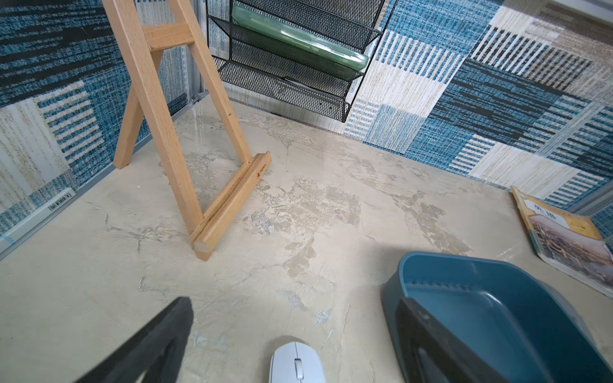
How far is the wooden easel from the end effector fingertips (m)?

It's 0.229 m.

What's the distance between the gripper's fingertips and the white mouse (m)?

About 0.158 m.

